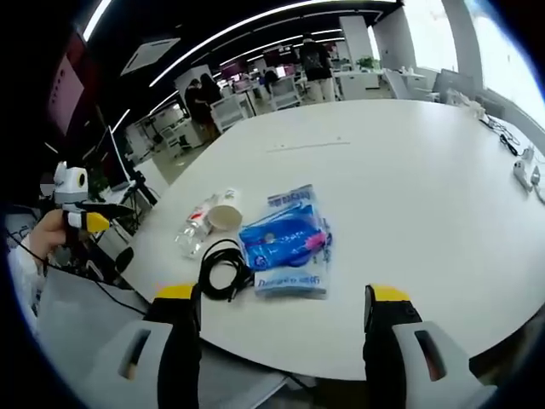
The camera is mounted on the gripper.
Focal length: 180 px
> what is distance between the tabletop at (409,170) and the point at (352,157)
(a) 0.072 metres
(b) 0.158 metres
(b) 0.158 metres
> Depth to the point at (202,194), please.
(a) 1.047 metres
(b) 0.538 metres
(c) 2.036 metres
(b) 0.538 metres
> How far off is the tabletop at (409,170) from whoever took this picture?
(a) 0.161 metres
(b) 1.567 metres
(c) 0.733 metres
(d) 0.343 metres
(d) 0.343 metres
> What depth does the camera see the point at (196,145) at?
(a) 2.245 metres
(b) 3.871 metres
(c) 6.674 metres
(b) 3.871 metres
